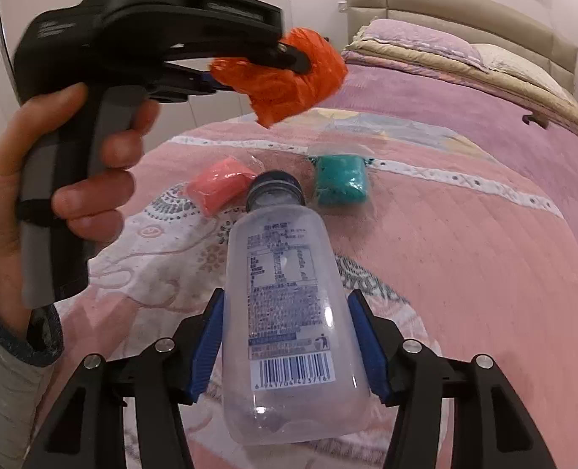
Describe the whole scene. A clear bottle with a dark cap lies on a bed covered with a pink patterned spread, with small red and teal packets near it. A hand holds a black device at the left, and an orange crinkled item is held up above the bed. Pillows and a headboard are visible in the background, and black gripper parts show at the bottom.
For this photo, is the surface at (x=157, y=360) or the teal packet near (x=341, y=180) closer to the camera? Should be the surface at (x=157, y=360).
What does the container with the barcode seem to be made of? Clear plastic
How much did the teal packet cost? The photo can't tell us what the teal packet cost.
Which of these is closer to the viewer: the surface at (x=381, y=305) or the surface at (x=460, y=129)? The surface at (x=381, y=305) is closer to the camera.
